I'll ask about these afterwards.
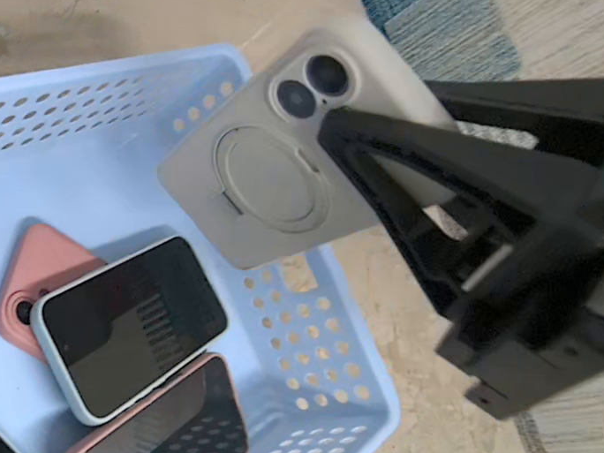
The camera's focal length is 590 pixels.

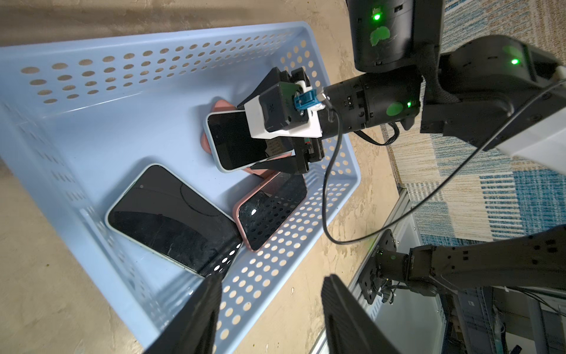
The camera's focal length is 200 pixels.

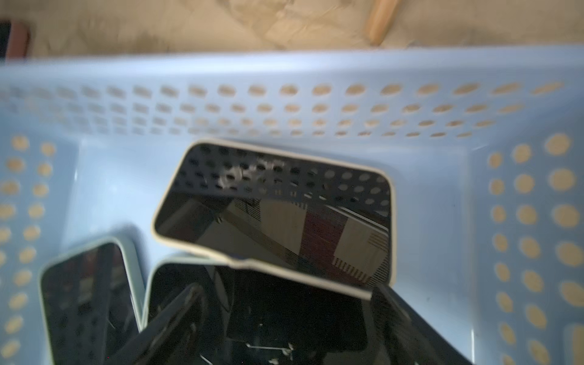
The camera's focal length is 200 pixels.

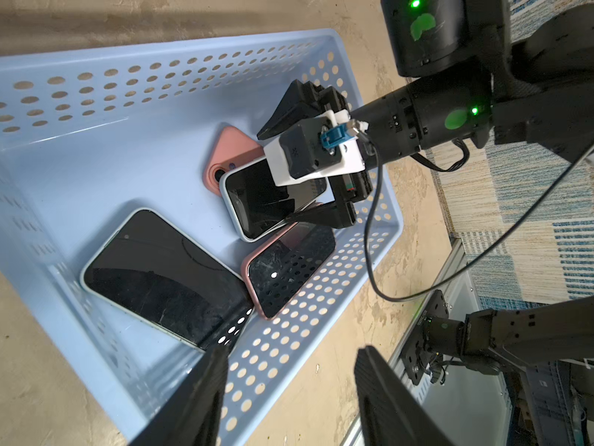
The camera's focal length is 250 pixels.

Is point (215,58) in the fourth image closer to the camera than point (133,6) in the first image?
Yes

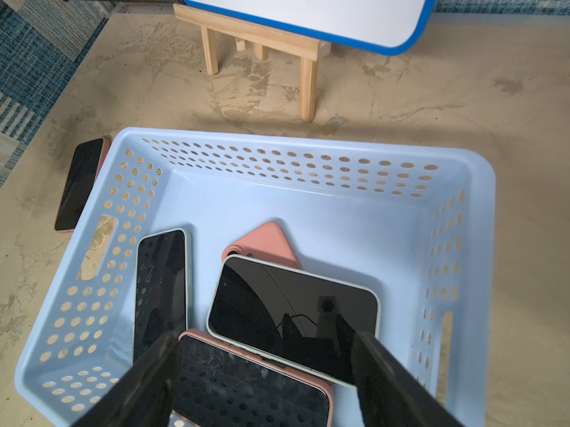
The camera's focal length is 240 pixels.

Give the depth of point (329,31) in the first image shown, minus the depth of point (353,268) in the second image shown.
-0.208 metres

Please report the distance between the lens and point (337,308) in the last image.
About 0.219 metres

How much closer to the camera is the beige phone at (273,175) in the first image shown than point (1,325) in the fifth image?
0.056 metres

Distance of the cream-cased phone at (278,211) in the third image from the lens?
About 0.139 metres

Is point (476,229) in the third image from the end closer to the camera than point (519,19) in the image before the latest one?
Yes

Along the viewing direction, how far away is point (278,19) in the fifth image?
About 0.235 metres

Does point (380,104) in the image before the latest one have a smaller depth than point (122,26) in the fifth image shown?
Yes

